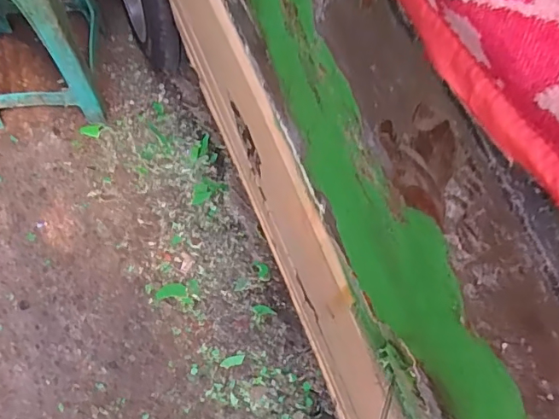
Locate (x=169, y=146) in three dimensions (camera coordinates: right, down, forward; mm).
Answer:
(-305, -164, 1341)

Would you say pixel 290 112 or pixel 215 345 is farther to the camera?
pixel 215 345

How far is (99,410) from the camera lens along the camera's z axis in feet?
3.485

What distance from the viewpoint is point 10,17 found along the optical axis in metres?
1.367

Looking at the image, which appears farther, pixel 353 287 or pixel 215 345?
pixel 215 345

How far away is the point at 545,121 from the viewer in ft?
0.934

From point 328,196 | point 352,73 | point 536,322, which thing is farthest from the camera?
point 328,196

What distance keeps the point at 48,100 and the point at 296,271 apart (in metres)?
0.866

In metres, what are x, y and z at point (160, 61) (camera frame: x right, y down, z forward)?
(-0.304, -0.359, 1.260)

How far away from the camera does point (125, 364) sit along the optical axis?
1.106m

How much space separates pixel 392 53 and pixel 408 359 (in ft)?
0.973

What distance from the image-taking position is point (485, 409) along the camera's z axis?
407 mm

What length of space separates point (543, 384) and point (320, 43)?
0.335 metres

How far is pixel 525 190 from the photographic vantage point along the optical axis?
1.052ft

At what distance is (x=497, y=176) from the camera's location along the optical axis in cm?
33.2

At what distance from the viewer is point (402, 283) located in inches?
19.19

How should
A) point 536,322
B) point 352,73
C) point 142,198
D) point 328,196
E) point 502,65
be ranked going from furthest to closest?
point 142,198 > point 328,196 > point 352,73 > point 536,322 > point 502,65

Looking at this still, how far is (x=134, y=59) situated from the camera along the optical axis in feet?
4.746

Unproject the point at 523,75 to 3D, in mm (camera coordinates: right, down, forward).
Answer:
(121, -65, 287)

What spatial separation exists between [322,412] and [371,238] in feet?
2.462

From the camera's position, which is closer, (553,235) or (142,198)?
(553,235)

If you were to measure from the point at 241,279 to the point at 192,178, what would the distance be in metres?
0.299

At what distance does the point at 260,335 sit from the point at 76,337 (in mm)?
444
